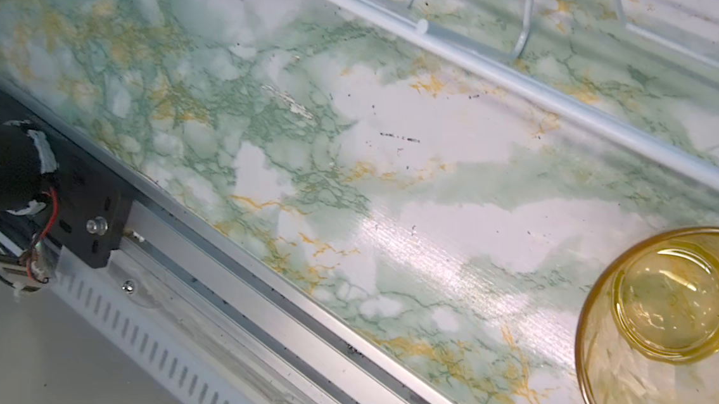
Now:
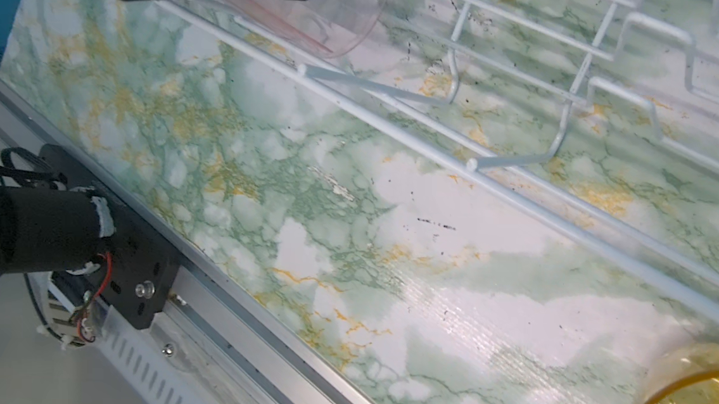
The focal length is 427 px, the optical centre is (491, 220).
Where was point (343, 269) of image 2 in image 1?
[306, 191]
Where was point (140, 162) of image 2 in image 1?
[78, 92]
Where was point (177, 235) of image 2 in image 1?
[127, 169]
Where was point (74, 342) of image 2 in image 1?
[27, 288]
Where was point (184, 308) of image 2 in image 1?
[143, 244]
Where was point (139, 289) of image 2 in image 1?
[90, 226]
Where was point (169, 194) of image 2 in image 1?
[114, 125]
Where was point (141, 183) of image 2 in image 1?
[82, 115]
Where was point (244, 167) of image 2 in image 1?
[193, 90]
